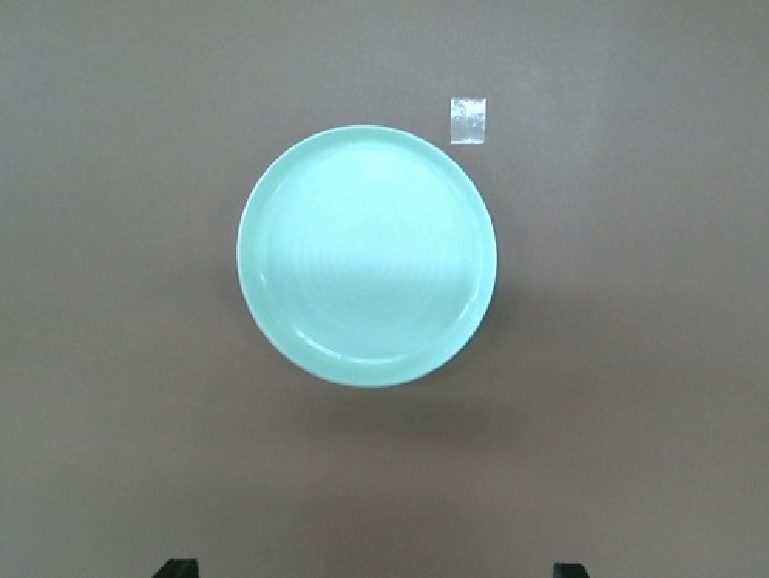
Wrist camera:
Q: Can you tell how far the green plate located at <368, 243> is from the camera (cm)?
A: The green plate located at <368, 243> sits about 43.3 centimetres away.
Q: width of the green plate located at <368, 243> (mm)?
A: The green plate located at <368, 243>: about 183 millimetres.
